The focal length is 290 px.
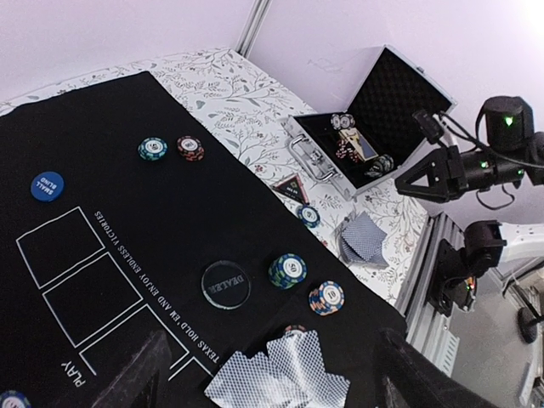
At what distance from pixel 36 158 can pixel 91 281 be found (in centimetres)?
20.9

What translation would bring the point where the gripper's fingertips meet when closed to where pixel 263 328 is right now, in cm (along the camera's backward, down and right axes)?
(-22.7, 10.0, -0.7)

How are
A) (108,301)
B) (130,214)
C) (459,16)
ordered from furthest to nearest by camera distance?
(459,16)
(130,214)
(108,301)

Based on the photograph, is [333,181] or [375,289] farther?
[333,181]

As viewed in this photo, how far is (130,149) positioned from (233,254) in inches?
8.78

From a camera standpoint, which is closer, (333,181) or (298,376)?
(298,376)

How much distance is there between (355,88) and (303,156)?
11.17 inches

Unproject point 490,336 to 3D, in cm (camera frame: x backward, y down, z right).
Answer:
(-46.4, 30.0, 48.8)

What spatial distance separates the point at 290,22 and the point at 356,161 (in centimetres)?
42.7

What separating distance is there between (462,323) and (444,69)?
541 mm

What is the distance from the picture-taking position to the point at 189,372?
0.257m

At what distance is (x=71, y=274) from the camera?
0.264 metres

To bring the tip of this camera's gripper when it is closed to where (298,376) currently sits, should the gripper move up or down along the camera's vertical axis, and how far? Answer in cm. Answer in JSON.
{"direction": "down", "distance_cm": 14.5}

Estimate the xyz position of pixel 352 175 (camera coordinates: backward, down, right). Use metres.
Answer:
(-0.563, -0.050, 0.166)

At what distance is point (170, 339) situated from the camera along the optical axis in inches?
10.69

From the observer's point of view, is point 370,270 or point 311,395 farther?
point 370,270

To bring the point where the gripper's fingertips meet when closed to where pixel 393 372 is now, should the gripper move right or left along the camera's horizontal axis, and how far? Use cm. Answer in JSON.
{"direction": "right", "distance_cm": 3.8}

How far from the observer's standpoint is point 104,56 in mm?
471

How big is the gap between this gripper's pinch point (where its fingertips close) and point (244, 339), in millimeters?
237

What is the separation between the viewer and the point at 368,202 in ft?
1.821

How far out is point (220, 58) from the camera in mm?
689

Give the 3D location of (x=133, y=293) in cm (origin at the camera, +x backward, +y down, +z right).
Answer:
(-28.4, 10.3, -15.0)

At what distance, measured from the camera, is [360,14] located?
1.870 ft

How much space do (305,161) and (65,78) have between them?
0.502 meters

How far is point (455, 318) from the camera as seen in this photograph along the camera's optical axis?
1.485 ft

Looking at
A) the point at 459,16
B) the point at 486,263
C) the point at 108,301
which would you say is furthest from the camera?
the point at 459,16

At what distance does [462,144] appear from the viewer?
1.845 ft
